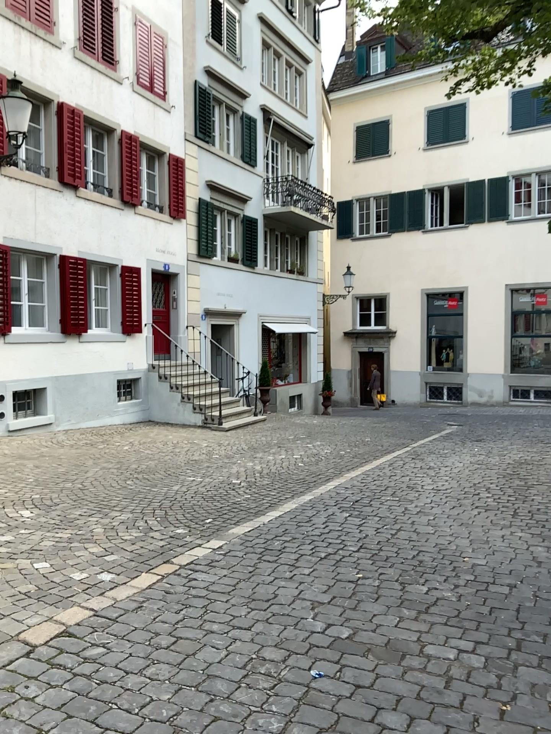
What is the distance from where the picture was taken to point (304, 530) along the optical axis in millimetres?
4805

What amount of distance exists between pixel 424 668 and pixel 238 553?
1802 millimetres

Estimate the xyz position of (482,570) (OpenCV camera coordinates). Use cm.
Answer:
(132, 133, 394)

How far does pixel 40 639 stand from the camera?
9.68 feet

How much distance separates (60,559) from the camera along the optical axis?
4027 millimetres

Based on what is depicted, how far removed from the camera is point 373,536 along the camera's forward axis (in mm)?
4656

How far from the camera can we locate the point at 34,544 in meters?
4.28

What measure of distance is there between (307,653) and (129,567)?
5.07ft

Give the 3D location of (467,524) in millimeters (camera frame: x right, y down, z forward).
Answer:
(1543, 1292, 4934)

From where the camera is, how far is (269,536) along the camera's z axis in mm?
4656

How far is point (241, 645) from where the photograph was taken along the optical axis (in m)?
2.92

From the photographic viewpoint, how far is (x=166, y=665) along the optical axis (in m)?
2.74

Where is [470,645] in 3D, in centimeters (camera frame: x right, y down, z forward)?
(93, 134, 293)

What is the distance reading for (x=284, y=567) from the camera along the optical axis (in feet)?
13.1
